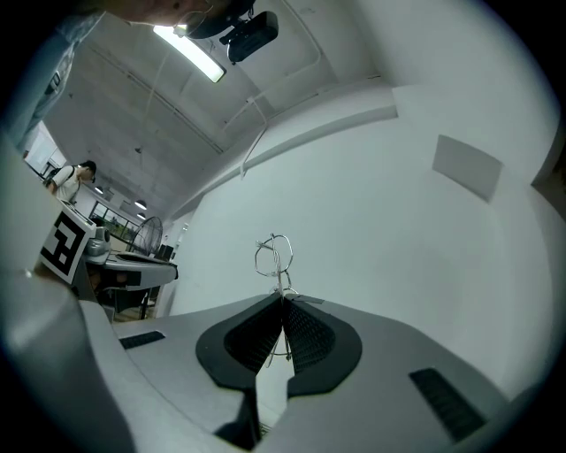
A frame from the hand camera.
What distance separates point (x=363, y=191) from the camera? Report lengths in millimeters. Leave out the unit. 427
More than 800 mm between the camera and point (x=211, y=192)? Yes
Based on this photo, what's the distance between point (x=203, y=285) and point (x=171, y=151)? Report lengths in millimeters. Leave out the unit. 3900
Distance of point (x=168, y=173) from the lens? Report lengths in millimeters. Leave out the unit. 3074
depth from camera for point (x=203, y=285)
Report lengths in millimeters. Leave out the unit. 714
